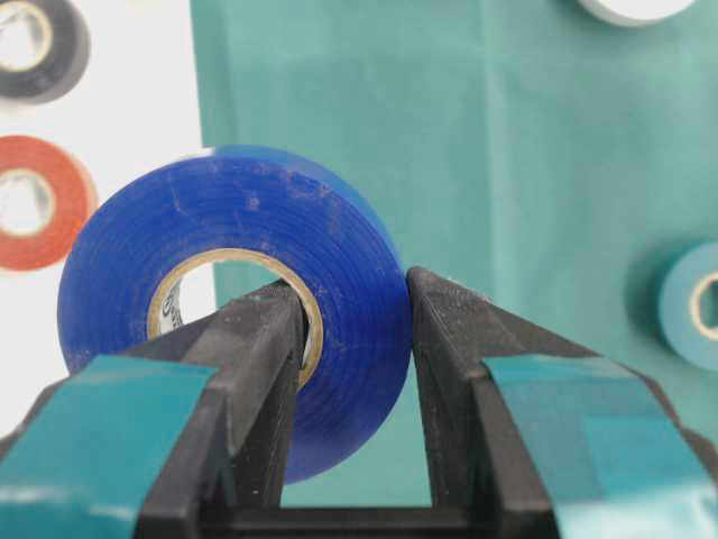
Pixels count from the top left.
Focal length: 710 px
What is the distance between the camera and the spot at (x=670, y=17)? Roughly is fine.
40 cm
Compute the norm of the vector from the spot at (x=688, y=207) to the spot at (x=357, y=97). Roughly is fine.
20 cm
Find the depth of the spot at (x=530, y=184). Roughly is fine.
41 cm
